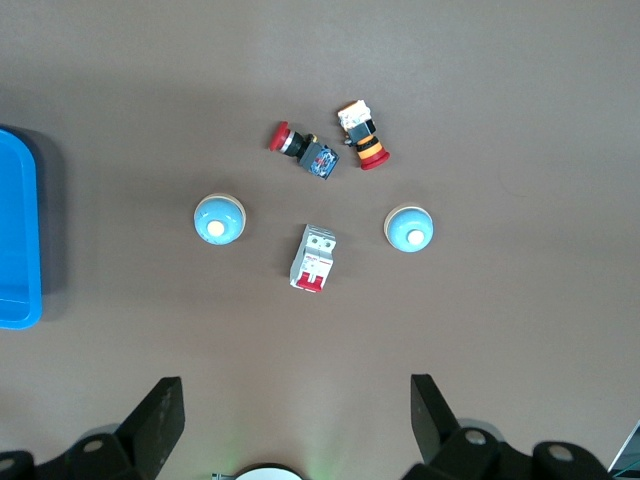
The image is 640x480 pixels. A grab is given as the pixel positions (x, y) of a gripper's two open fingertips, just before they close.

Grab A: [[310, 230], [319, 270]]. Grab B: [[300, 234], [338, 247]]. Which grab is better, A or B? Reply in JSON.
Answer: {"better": "B", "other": "finger_hits_object"}

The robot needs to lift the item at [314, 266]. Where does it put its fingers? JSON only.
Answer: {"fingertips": [[290, 250], [335, 264]]}

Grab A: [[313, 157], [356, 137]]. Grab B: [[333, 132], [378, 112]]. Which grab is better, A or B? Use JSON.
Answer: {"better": "B", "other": "finger_hits_object"}

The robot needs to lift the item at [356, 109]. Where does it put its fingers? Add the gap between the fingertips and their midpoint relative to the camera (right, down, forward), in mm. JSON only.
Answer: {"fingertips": [[337, 139], [377, 122]], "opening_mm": 49, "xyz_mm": [41, -128, 446]}

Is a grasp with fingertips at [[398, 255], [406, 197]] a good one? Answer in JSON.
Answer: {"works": true}

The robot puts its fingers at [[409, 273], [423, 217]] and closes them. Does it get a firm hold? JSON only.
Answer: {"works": false, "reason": "finger_hits_object"}

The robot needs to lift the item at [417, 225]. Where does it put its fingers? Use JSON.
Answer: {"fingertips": [[382, 244], [434, 208]]}

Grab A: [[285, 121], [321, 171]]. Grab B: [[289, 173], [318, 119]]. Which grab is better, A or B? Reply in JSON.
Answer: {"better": "B", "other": "too_narrow"}

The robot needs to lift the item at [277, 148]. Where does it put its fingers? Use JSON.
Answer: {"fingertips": [[294, 169], [317, 126]]}

